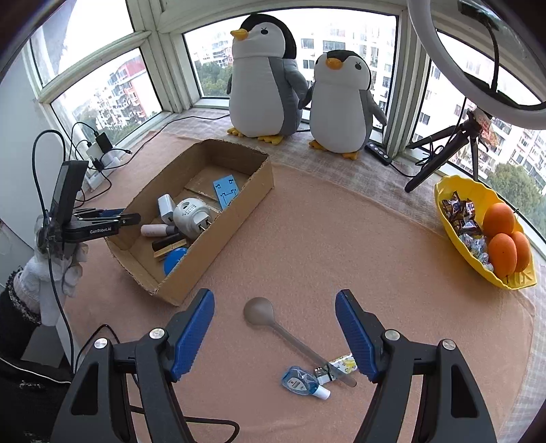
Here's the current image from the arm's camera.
I'd like to know which is nearer the camera: the grey spoon located at <270, 320> or the hand sanitizer bottle located at <302, 382>.
1. the grey spoon
2. the hand sanitizer bottle
2
Is the tripod located at <444, 153> in front of the point at <117, 165>, as seen from the camera?
1. No
2. Yes
2
I want to know how far the yellow bowl located at <454, 239> is from the camera.
1. 59 millimetres
2. 30 millimetres
3. 114 millimetres
4. 221 millimetres
4
What distance separates the open cardboard box located at <239, 211> from the camera?
1. 1402 millimetres
2. 487 millimetres
3. 287 millimetres
4. 826 millimetres
3
The point at <350, 366>: more than 470 millimetres from the lens or not?
1. No
2. Yes
1
Measure the yellow bowl located at <454, 239> to the grey spoon located at <270, 320>, straight line.
1. 627 millimetres
2. 421 millimetres
3. 936 millimetres
4. 282 millimetres
4
